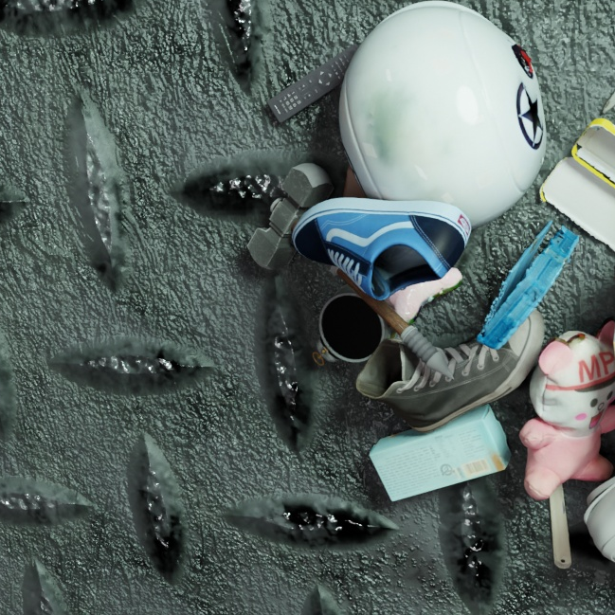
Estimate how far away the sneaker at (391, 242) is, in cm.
94.0
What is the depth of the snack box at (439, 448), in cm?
114.7
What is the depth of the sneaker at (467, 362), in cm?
105.8
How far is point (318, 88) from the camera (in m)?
1.050
